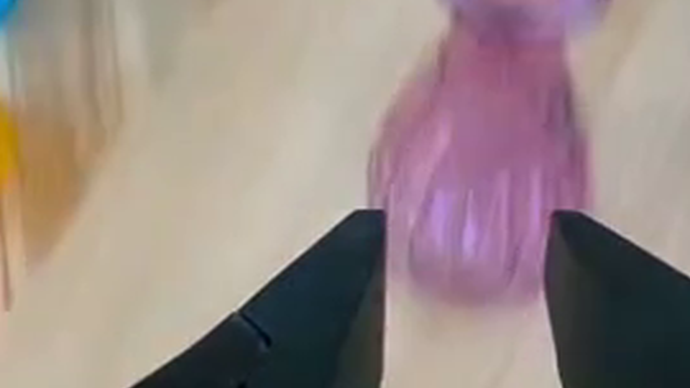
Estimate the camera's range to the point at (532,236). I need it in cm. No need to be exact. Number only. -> 26
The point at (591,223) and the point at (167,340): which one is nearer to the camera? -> point at (591,223)
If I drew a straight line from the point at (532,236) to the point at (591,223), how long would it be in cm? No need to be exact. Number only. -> 16
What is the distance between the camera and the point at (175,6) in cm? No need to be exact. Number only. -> 48
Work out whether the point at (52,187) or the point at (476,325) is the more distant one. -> point at (52,187)
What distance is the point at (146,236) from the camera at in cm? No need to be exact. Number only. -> 28
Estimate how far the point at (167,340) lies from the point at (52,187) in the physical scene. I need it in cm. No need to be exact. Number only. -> 21
